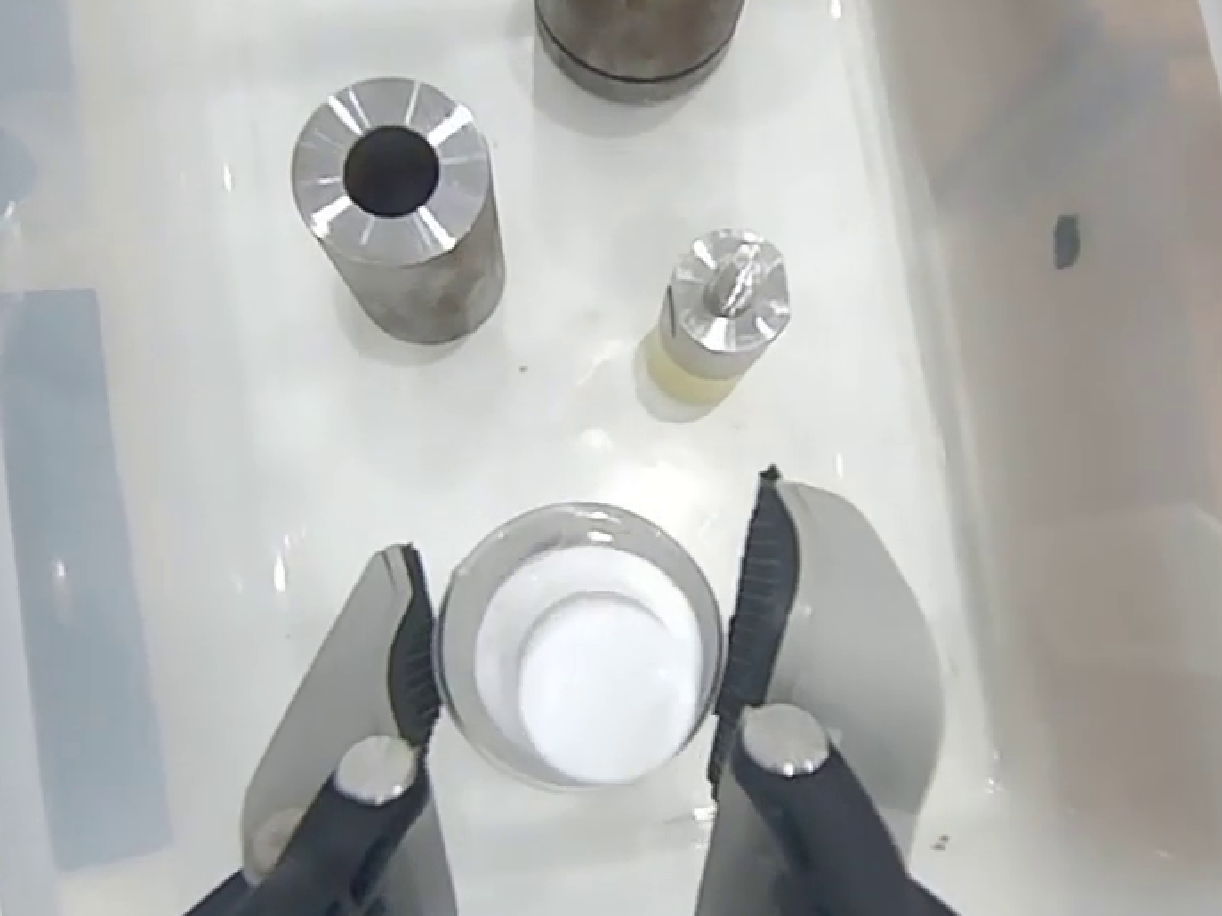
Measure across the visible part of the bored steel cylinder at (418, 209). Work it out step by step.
Actual size ≈ 3.6 cm
Opposite edges: (307, 223), (495, 200)
Apparent size = √((495 − 307)² + (223 − 200)²) = 189 px
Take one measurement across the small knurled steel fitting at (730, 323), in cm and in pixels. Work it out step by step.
Actual size ≈ 2.4 cm
Opposite edges: (663, 296), (774, 341)
Apparent size = √((774 − 663)² + (341 − 296)²) = 120 px
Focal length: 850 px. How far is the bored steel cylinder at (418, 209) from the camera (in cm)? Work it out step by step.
Depth = focal length × actual size / apparent size = 850 × 3.6 / 189 = 16.2 cm
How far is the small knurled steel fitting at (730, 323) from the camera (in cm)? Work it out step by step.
Depth = focal length × actual size / apparent size = 850 × 2.4 / 120 = 17.0 cm
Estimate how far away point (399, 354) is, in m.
0.210
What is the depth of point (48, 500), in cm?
12.0
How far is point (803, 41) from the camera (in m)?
0.218
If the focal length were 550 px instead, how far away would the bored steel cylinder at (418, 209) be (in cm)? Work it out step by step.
Depth = focal length × actual size / apparent size = 550 × 3.6 / 189 = 10.5 cm
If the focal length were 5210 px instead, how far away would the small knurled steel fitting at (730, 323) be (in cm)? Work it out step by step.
Depth = focal length × actual size / apparent size = 5210 × 2.4 / 120 = 104.2 cm
